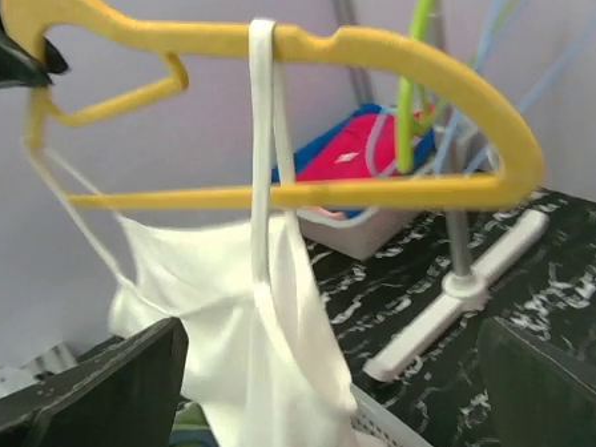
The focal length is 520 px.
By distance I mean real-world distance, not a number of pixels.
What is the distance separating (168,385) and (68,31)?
762mm

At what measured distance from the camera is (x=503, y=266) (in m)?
0.710

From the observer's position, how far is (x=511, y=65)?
77.9cm

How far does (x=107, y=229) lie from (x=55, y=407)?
0.839m

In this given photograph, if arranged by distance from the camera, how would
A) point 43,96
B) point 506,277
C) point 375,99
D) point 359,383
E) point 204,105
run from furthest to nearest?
1. point 375,99
2. point 204,105
3. point 506,277
4. point 359,383
5. point 43,96

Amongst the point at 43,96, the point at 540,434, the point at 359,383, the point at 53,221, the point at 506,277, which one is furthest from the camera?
the point at 53,221

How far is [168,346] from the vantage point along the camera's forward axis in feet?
0.443

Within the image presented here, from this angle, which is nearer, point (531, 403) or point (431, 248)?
point (531, 403)

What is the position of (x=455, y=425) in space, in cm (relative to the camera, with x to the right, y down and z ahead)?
(17.3, 22.1, 54.6)

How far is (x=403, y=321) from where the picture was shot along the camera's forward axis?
0.697 m

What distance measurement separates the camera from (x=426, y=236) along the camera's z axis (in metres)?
0.836

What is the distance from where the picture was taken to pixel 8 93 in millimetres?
750

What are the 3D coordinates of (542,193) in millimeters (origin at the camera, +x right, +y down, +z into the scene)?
(402, -50, 835)

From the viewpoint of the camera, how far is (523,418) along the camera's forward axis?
0.108 metres

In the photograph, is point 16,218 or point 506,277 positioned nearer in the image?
point 506,277

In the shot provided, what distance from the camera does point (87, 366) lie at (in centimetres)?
10.4

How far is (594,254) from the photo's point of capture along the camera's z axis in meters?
0.690

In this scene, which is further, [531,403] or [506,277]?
[506,277]

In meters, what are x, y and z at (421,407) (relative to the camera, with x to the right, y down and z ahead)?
(0.141, 0.211, 0.577)

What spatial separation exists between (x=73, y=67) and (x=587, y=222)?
0.785 meters

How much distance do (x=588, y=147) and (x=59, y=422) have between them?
0.821 meters

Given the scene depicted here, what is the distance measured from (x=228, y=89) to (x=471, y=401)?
64.3 cm

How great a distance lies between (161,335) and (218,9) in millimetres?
839
